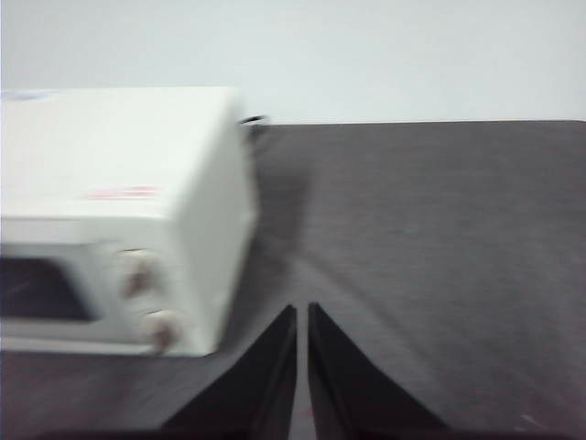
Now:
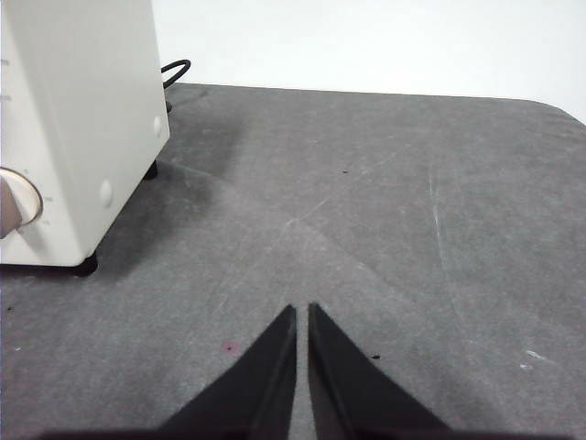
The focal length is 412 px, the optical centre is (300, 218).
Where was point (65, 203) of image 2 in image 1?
[198, 323]
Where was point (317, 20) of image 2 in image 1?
[370, 65]
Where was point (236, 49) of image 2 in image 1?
[298, 95]
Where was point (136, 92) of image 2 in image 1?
[230, 209]
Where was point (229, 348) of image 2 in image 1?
[306, 415]
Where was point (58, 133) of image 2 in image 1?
[192, 287]
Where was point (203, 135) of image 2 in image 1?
[276, 193]
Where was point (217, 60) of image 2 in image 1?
[282, 104]
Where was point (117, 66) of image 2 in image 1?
[218, 207]
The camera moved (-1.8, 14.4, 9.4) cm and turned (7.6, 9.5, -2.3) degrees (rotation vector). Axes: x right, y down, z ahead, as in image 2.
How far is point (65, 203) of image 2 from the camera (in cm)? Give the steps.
Match in image 1: (198, 323)
Lens distortion: small
Corrected for the turn = (198, 323) rotated by (-7.6, -9.5, 2.3) degrees = (109, 386)
Parallax in y = 386 - 203 = 183 px
Pixels from centre = 386 - 218 = 168 px
Depth = (focal length * move down - pixels from centre * move ahead) / parallax = (412 * 14.4 - 168 * 9.4) / 183 = (5932.8 - 1579.2) / 183 = 4353.6 / 183 = 23.8 cm
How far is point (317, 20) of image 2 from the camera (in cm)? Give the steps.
Match in image 1: (370, 65)
Lens distortion: small
Corrected for the turn = (370, 65) rotated by (-7.6, -9.5, 2.3) degrees = (304, 128)
Parallax in y = 128 - 20 = 108 px
Pixels from centre = 128 - 218 = -90 px
Depth = (focal length * move down - pixels from centre * move ahead) / parallax = (412 * 14.4 - (-90) * 9.4) / 108 = (5932.8 - (-846)) / 108 = 6778.8 / 108 = 62.8 cm
